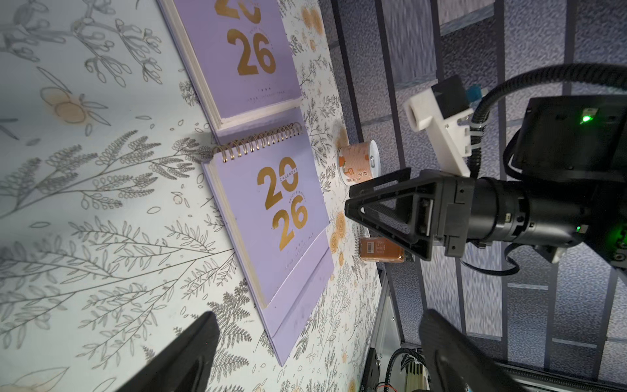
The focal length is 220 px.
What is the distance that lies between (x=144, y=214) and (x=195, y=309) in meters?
0.074

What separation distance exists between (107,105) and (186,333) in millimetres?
131

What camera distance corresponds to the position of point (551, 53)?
35.4 cm

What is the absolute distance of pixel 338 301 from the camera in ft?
1.197

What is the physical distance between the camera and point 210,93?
0.174 metres

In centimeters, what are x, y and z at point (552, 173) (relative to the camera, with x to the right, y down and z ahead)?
(19.3, -1.6, 18.0)

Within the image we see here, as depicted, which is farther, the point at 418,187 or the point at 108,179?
the point at 418,187

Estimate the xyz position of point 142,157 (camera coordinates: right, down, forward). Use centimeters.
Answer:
(-11.1, -2.2, 14.1)

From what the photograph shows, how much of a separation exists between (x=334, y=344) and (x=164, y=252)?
0.966 feet

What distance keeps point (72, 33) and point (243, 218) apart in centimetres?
13.9

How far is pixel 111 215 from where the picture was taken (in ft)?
0.410

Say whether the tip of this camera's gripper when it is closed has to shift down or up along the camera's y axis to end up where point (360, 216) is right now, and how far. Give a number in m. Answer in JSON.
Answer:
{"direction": "up", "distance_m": 0.032}

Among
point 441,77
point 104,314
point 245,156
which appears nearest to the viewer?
point 104,314

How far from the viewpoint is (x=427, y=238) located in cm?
17.8

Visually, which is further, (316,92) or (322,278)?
(316,92)

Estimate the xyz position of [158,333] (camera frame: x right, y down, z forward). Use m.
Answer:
(-0.101, 0.083, 0.140)

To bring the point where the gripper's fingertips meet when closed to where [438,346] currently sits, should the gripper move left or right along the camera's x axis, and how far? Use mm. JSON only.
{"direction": "right", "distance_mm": 40}

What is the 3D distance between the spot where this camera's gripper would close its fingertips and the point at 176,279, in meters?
0.113

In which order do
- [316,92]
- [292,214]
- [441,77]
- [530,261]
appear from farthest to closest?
[530,261], [441,77], [316,92], [292,214]

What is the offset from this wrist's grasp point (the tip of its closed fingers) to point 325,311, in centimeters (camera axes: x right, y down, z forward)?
(1.3, 11.2, 23.2)

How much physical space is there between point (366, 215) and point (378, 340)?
44.1 centimetres

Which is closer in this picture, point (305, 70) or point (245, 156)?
point (245, 156)

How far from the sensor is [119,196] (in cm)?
12.9

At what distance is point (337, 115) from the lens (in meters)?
0.437

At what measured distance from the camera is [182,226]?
159 mm

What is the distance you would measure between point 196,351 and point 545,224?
0.262 metres

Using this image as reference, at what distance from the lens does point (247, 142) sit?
0.199 meters
